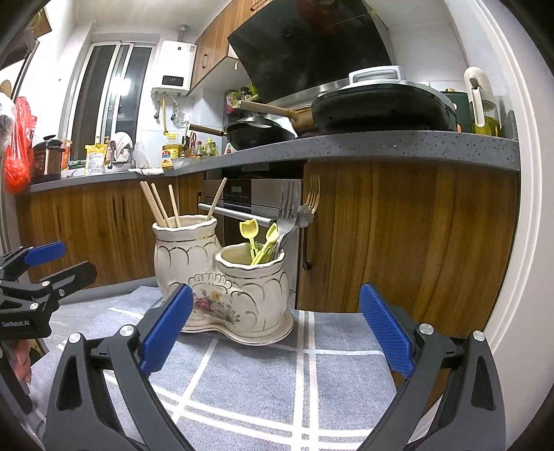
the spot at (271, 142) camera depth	1024 mm
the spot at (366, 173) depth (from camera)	353 mm
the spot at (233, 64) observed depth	1116 mm
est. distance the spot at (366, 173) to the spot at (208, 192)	708 mm
